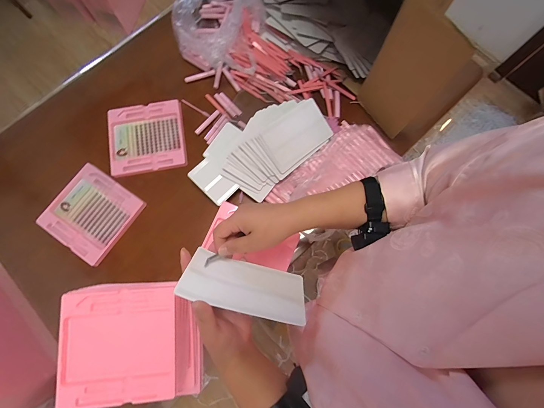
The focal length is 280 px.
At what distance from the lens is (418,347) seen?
0.24 meters

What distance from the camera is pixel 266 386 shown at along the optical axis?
0.38 m

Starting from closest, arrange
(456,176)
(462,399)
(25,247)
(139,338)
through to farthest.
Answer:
(462,399) < (456,176) < (139,338) < (25,247)

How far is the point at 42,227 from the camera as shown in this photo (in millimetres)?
686

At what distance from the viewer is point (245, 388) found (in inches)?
14.65

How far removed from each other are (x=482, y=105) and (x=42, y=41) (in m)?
2.82

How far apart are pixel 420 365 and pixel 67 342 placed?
21.53 inches

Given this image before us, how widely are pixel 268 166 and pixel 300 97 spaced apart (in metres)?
0.24

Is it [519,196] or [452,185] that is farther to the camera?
[452,185]

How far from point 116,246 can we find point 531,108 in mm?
2263

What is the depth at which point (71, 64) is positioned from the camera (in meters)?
1.82

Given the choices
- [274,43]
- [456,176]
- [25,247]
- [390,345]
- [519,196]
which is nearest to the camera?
[519,196]

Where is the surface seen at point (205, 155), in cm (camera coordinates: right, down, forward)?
(-16.8, -12.2, 70.4)

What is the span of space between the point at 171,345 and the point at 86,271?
0.31 metres

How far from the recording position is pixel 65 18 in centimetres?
187.5

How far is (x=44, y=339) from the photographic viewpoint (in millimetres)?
649

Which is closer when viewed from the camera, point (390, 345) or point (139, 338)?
point (390, 345)

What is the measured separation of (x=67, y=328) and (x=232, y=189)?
1.361ft

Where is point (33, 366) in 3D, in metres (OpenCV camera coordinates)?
(-0.835, 0.568, 0.980)

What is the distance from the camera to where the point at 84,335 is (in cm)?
48.8

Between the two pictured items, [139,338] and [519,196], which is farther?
[139,338]

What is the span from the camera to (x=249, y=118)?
2.442ft

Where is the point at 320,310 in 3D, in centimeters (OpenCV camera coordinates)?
(6.8, 15.0, 39.3)
